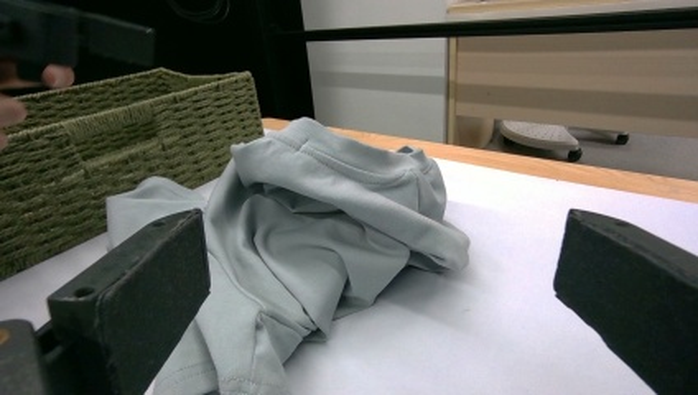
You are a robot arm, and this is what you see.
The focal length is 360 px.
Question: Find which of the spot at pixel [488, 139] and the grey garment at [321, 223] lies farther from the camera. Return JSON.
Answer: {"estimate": "spot at pixel [488, 139]"}

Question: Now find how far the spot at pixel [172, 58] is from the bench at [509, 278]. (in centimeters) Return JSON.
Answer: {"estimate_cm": 152.1}

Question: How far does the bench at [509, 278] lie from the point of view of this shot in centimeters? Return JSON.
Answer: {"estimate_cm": 26.2}

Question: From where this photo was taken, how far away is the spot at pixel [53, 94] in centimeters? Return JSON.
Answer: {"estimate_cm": 52.3}

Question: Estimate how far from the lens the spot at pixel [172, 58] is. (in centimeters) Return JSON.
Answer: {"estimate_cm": 139.8}

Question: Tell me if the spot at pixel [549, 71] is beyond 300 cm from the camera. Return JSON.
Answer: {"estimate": false}

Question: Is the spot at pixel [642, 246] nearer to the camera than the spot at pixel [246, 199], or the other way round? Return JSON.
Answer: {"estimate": "spot at pixel [642, 246]"}

